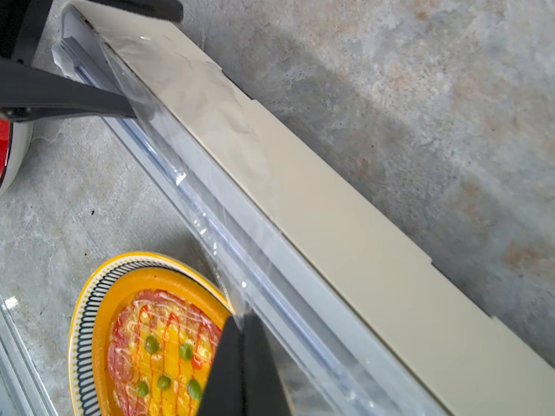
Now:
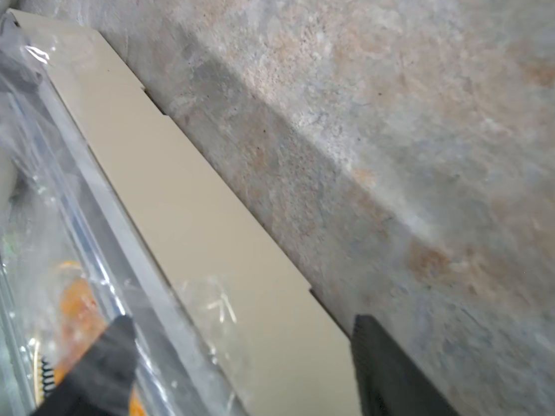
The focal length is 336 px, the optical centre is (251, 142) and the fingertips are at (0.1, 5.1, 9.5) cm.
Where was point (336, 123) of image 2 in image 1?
[449, 148]
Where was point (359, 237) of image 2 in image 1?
[461, 238]
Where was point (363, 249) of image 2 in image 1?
[464, 247]
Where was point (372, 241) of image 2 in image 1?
[473, 241]
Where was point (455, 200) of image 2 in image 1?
[549, 213]
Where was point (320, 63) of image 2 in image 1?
[437, 97]
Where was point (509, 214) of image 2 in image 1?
out of view
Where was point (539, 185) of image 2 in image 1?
out of view
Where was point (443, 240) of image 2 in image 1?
[537, 242]
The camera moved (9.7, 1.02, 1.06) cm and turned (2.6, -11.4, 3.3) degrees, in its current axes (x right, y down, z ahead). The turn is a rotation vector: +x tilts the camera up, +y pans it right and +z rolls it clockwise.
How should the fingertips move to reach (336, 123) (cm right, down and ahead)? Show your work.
In image 1: (449, 148)
Lens distortion: small
Without the rotation = (449, 148) rotated by (-2.6, 11.4, -3.3) degrees = (553, 150)
Disparity in x = 553 - 336 = 217 px
Pixels from centre = 553 - 251 = 302 px
Depth = (focal length * move right - pixels from centre * move ahead) / disparity = (336 * 9.7 - 302 * 1.06) / 217 = (3259.2 - 320.12) / 217 = 2939.08 / 217 = 13.5 cm
Right of the camera = (x - centre x) * depth / focal length = (336 - 251) * 13.5 / 336 = 3.4 cm
Down from the camera = (y - centre y) * depth / focal length = (123 - 142) * 13.5 / 336 = -0.8 cm
Offset = (right, down, depth) - fingertips = (3.4, -0.8, 13.5) - (0.1, 5.1, 9.5) = (3.3, -5.9, 4.0) cm
If I closed now, would that point be between the fingertips? no
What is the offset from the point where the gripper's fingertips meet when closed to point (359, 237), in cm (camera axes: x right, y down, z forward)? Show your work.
In image 1: (461, 238)
Lens distortion: small
Without the rotation = (461, 238) rotated by (-2.6, 11.4, -3.3) degrees = (580, 256)
Disparity in x = 580 - 359 = 221 px
Pixels from centre = 580 - 251 = 329 px
Depth = (focal length * move right - pixels from centre * move ahead) / disparity = (336 * 9.7 - 329 * 1.06) / 221 = (3259.2 - 348.74) / 221 = 2910.46 / 221 = 13.2 cm
Right of the camera ~ 4.3 cm
Down from the camera ~ 3.5 cm
Offset = (right, down, depth) - fingertips = (4.3, 3.5, 13.2) - (0.1, 5.1, 9.5) = (4.2, -1.6, 3.7) cm
If I closed now, would that point be between the fingertips? no
